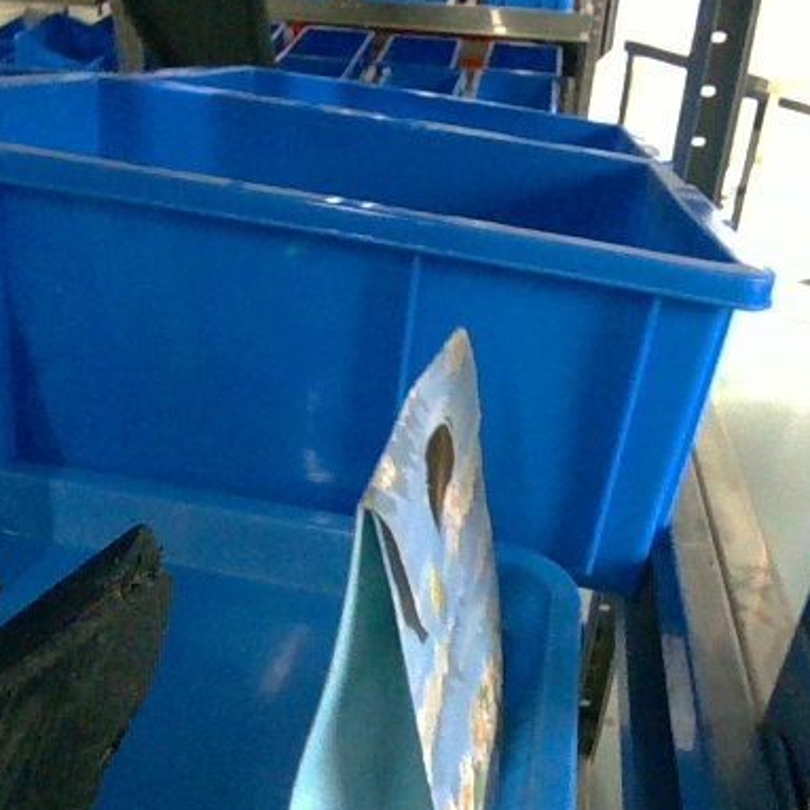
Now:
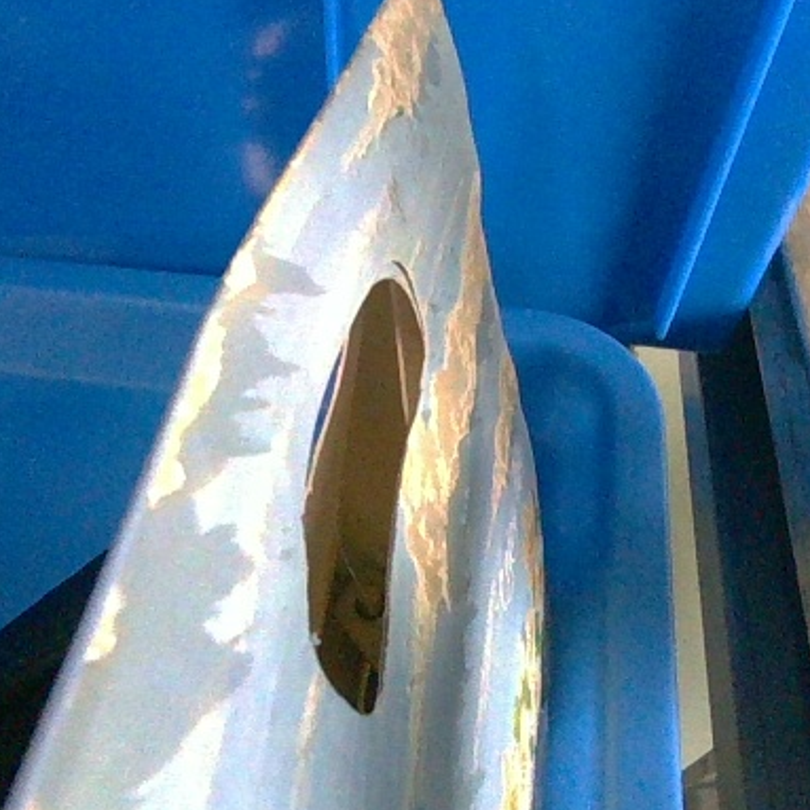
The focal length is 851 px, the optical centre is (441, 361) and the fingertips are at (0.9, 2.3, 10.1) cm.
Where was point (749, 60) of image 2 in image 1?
[623, 405]
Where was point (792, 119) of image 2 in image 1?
[652, 448]
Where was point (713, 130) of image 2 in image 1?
[607, 446]
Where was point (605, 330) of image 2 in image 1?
[551, 559]
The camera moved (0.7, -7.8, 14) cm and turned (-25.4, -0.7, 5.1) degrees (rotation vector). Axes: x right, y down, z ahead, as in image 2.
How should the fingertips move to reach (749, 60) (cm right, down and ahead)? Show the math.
Match in image 1: (623, 405)
Lens distortion: small
Corrected for the turn = (623, 405) rotated by (25.4, 0.7, -5.1) degrees = (636, -10)
Parallax in x = 636 - 749 = -113 px
Pixels from centre = 636 - 441 = 195 px
Depth = (focal length · move right - pixels from centre · move ahead) / parallax = (851 · 0.7 - 195 · 14) / (-113) = (595.7 - 2730) / (-113) = -2134.3 / (-113) = 18.9 cm
Right of the camera = (x - centre x) · depth / focal length = (749 - 441) · 18.9 / 851 = 6.8 cm
Down from the camera = (y - centre y) · depth / focal length = (60 - 361) · 18.9 / 851 = -6.7 cm
Offset = (right, down, depth) - fingertips = (6.8, -6.7, 18.9) - (0.9, 2.3, 10.1) = (5.9, -9.0, 8.8) cm
Would closing now pinch that exact spot? no
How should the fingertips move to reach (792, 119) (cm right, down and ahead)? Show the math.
Match in image 1: (652, 448)
Lens distortion: small
Corrected for the turn = (652, 448) rotated by (25.4, 0.7, -5.1) degrees = (666, 37)
Parallax in x = 666 - 792 = -126 px
Pixels from centre = 666 - 441 = 225 px
Depth = (focal length · move right - pixels from centre · move ahead) / parallax = (851 · 0.7 - 225 · 14) / (-126) = (595.7 - 3150) / (-126) = -2554.3 / (-126) = 20.3 cm
Right of the camera = (x - centre x) · depth / focal length = (792 - 441) · 20.3 / 851 = 8.4 cm
Down from the camera = (y - centre y) · depth / focal length = (119 - 361) · 20.3 / 851 = -5.8 cm
Offset = (right, down, depth) - fingertips = (8.4, -5.8, 20.3) - (0.9, 2.3, 10.1) = (7.5, -8.1, 10.2) cm
Would closing now pinch that exact spot? no
